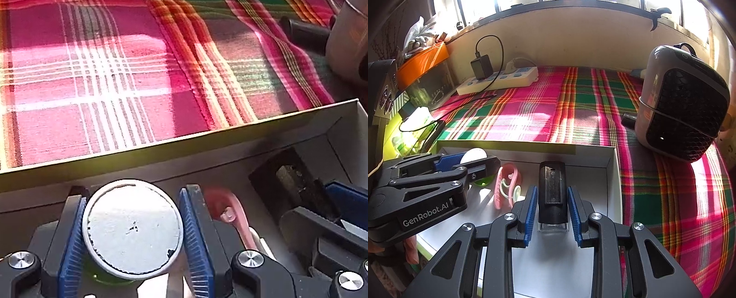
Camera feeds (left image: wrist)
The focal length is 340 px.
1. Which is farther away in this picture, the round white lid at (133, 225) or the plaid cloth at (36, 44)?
The plaid cloth
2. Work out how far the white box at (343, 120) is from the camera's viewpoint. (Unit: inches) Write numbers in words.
Seven inches
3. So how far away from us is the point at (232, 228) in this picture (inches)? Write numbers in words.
Four inches
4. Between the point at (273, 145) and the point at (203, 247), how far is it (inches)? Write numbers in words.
Four inches
